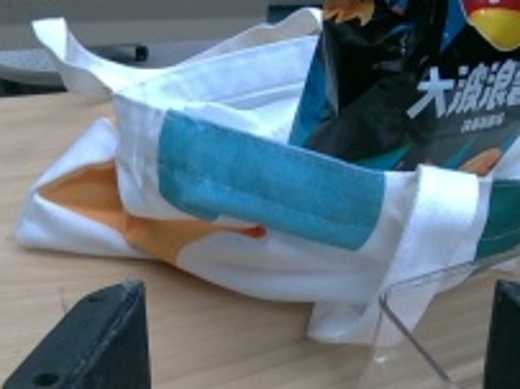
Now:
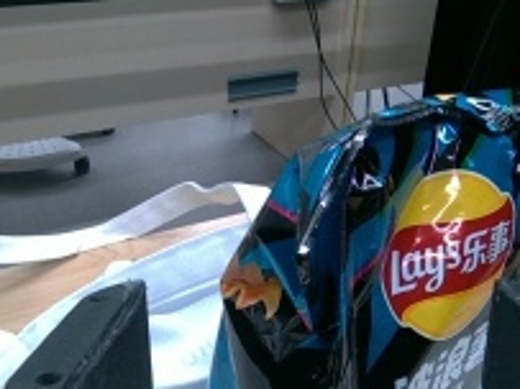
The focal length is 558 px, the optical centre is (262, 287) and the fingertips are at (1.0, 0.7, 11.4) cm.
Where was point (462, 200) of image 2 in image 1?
out of view
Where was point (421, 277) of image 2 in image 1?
out of view
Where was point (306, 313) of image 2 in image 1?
[400, 3]
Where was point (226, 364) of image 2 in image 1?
[319, 74]
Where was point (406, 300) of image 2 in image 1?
[473, 5]
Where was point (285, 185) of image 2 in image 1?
out of view
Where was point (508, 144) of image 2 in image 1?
out of view
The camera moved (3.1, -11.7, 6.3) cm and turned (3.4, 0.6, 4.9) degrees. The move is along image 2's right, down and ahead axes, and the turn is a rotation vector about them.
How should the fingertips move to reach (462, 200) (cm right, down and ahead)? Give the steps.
In image 1: out of view, so can't triangulate
Depth by eye ≈ 18.3 cm
Right of the camera = (x - centre x) · depth / focal length = (462 - 262) · 18.3 / 558 = 6.6 cm
Down from the camera = (y - centre y) · depth / focal length = (200 - 287) · 18.3 / 558 = -2.9 cm
Offset = (right, down, depth) - fingertips = (6.6, -2.9, 18.3) - (1.0, 0.7, 11.4) = (5.6, -3.6, 6.9) cm
Would the fingertips close on that exact spot? no
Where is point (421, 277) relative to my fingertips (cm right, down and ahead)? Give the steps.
In image 1: out of view, so can't triangulate
Depth by eye ≈ 18.0 cm
Right of the camera = (x - centre x) · depth / focal length = (421 - 262) · 18.0 / 558 = 5.1 cm
Down from the camera = (y - centre y) · depth / focal length = (277 - 287) · 18.0 / 558 = -0.3 cm
Offset = (right, down, depth) - fingertips = (5.1, -0.3, 18.0) - (1.0, 0.7, 11.4) = (4.1, -1.0, 6.6) cm
Would the fingertips close on that exact spot? no
